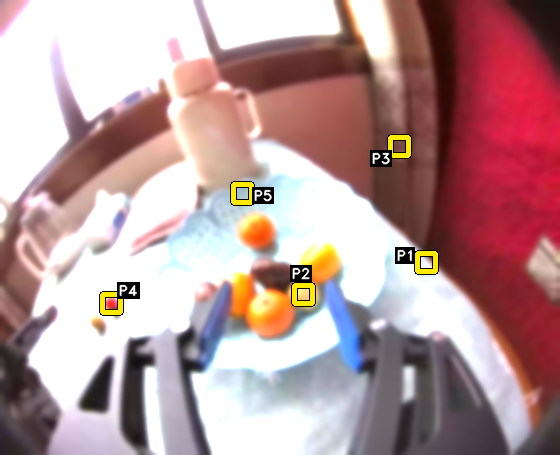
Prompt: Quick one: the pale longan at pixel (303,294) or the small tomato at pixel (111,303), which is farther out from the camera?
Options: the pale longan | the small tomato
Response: the small tomato

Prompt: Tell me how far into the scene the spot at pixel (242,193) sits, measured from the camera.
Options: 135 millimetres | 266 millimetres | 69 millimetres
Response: 266 millimetres

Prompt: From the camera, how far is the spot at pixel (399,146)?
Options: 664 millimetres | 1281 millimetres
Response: 664 millimetres

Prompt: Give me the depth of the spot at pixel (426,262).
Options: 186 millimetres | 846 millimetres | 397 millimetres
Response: 186 millimetres

